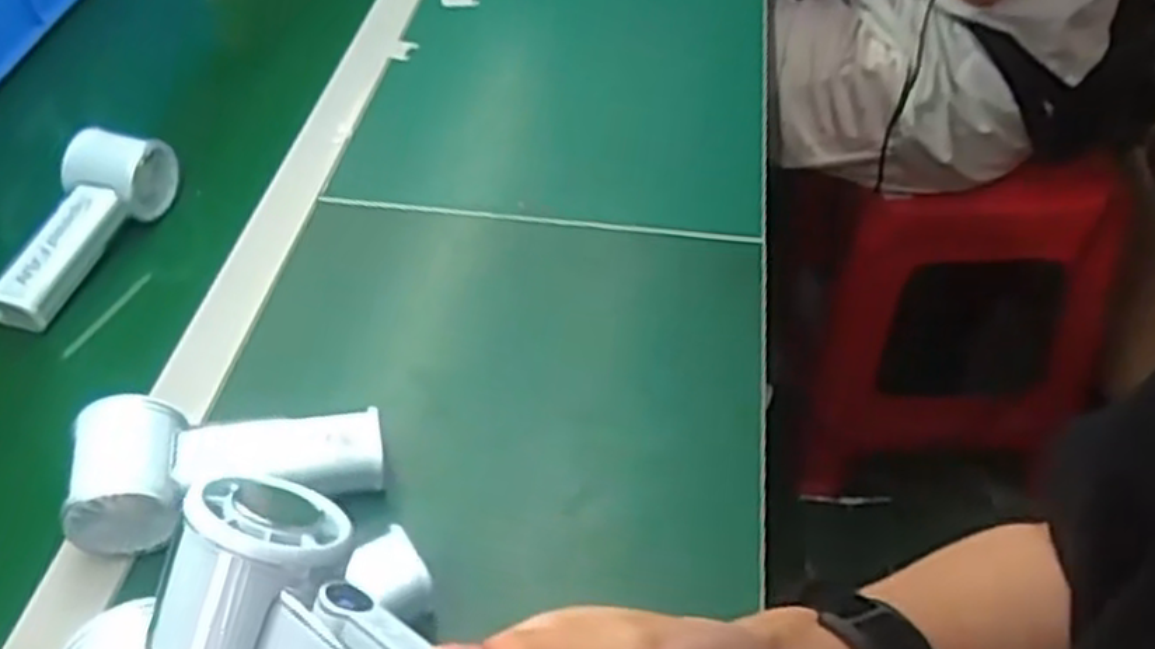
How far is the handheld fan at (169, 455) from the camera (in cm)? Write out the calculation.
Opposite edges: (69, 473), (384, 473)
Actual span ≈ 15.5 cm
Span in pixels = 384 − 69 = 315 px
Focal length ≈ 980 px
Distance from the camera = focal length × actual span / span in pixels = 980 × 15.5 / 315 = 48.2 cm
